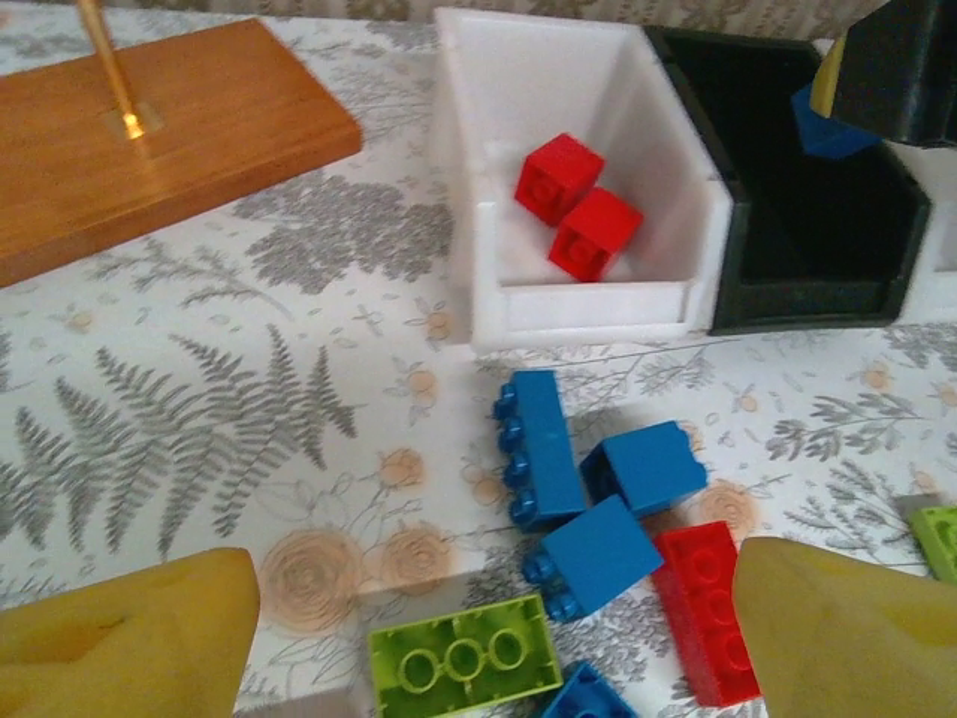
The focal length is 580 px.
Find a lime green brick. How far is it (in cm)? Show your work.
Location: (464, 658)
Edges: (373, 682), (551, 640)
Span in pixels = √((551 − 373)² + (682 − 640)²) = 183 px
Actual span ≈ 6.4 cm
Depth = focal length × actual span / span in pixels = 580 × 6.4 / 183 = 20.3 cm
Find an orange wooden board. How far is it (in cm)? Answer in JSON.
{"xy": [150, 150], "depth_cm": 29.9}
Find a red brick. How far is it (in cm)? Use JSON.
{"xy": [703, 606], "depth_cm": 22.7}
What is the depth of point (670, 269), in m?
0.308
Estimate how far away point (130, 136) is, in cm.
30.1
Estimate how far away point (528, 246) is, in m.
0.336
